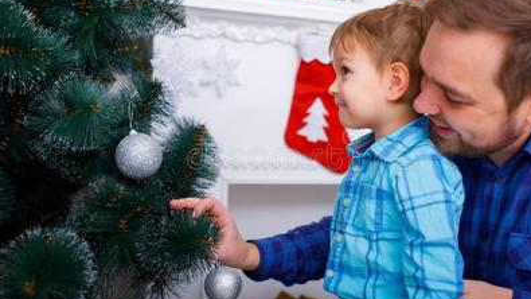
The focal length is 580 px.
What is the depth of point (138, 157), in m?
1.030
